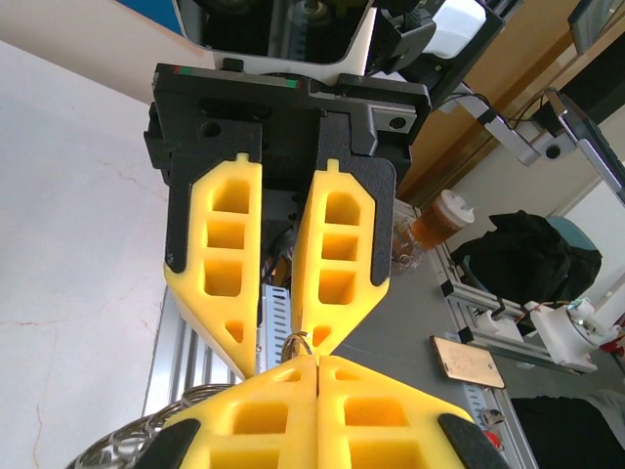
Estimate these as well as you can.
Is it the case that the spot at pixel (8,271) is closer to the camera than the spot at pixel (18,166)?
yes
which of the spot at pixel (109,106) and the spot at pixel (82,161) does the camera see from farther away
spot at pixel (109,106)
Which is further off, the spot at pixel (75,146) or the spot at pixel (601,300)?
spot at pixel (601,300)
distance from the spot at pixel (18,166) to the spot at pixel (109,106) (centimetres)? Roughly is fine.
20
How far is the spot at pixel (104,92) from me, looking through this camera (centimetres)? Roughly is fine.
62
